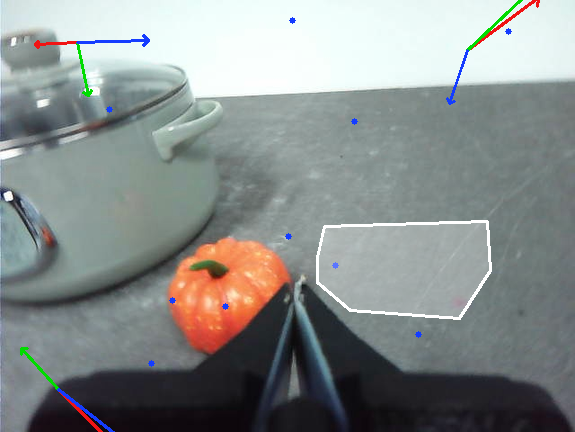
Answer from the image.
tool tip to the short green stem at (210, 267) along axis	11 centimetres
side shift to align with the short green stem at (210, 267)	left: 5 centimetres
